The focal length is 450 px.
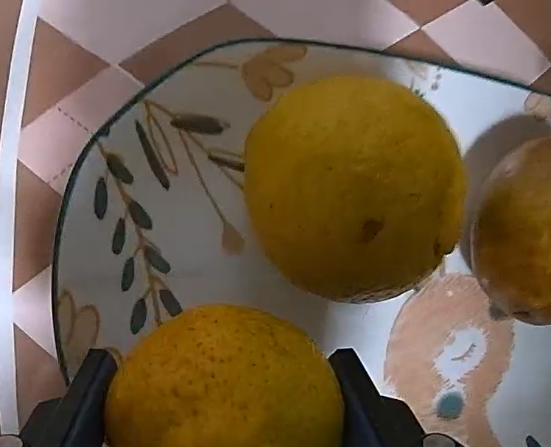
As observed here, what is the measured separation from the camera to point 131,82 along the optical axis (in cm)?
15.5

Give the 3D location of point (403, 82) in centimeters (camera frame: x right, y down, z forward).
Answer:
(4.6, -5.0, 15.1)

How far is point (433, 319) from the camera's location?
165mm

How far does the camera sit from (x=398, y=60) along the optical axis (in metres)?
0.146

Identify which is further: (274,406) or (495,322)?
(495,322)

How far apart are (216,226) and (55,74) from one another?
0.085 meters

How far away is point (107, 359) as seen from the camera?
0.100m

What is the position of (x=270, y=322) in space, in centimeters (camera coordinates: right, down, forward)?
(-0.1, 2.3, 10.1)

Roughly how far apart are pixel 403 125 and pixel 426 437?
0.070 m

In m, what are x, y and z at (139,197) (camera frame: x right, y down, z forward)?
(-0.043, -0.008, 0.138)

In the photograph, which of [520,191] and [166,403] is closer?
[166,403]

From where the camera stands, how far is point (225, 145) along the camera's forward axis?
15.0 centimetres

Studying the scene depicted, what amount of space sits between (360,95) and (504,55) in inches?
5.21

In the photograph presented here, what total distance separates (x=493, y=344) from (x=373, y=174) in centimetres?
11.5

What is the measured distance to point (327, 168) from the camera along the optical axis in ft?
0.339

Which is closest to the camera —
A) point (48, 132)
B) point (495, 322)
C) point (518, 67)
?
point (48, 132)

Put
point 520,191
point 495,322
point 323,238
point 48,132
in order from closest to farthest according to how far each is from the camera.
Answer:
1. point 323,238
2. point 520,191
3. point 48,132
4. point 495,322

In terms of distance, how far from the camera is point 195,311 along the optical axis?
0.103 metres

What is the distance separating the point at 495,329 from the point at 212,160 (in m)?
0.133

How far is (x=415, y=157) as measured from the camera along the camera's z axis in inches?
4.05

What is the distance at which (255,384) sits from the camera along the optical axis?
85mm

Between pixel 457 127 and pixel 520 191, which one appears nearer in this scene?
pixel 520 191

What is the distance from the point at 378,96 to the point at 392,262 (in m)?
0.041
